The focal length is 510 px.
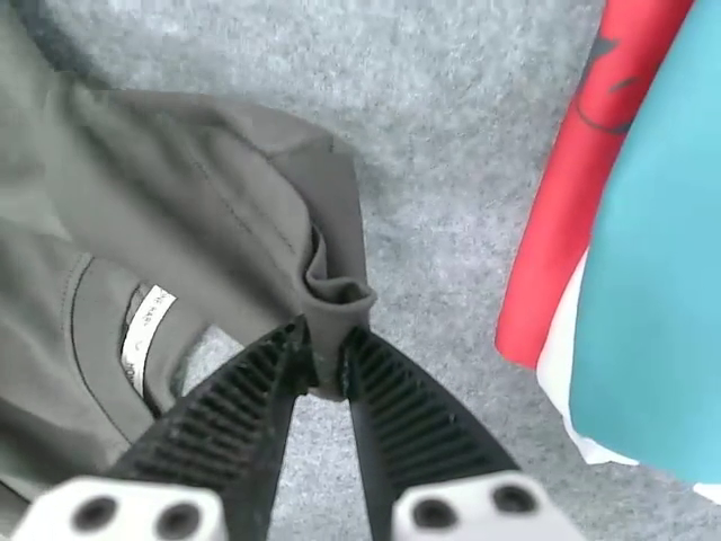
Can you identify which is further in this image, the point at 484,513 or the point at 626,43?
the point at 626,43

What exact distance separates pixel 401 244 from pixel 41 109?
130 mm

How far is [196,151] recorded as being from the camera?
0.569ft

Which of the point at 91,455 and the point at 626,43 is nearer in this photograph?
the point at 626,43

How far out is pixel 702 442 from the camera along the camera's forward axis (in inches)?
5.31

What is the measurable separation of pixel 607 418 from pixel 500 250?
7.2 cm

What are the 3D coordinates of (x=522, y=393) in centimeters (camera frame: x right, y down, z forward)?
(7.2, 5.5, 22.1)

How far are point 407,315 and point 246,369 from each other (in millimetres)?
107

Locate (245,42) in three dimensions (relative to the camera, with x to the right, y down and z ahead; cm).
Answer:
(-3.5, -7.1, 16.4)

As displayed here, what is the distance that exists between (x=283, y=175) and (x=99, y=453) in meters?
0.155

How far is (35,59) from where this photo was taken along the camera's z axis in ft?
0.542

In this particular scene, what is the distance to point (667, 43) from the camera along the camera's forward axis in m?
0.146

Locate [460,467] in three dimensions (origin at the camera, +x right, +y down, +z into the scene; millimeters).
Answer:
(17, 33, 85)

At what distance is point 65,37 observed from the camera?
165 mm

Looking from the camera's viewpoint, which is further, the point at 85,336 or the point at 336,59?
the point at 85,336

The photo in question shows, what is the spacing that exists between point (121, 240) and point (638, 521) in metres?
0.268

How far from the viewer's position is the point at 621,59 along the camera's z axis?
0.492 feet

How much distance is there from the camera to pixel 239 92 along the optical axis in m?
0.170

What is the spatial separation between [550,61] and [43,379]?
0.749ft

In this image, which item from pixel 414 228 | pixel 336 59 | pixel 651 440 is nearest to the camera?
pixel 651 440

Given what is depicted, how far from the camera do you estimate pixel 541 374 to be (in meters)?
0.176

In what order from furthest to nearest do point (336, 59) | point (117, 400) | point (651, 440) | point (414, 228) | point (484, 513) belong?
point (117, 400) > point (414, 228) > point (336, 59) > point (651, 440) > point (484, 513)

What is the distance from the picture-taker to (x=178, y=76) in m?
0.169
